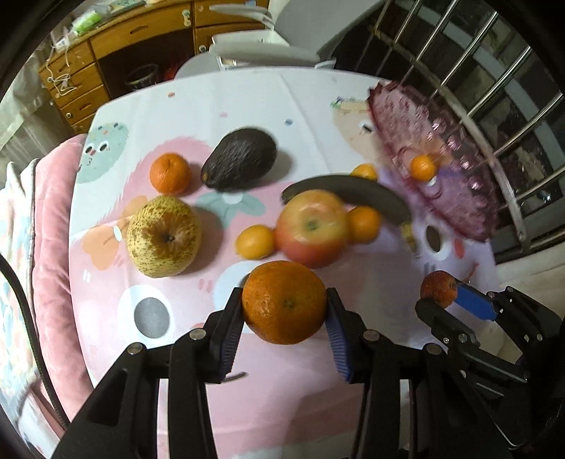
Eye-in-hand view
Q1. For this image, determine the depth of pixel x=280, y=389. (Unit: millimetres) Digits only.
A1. 174

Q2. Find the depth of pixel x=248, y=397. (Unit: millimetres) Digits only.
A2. 167

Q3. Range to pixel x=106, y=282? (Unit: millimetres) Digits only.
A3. 173

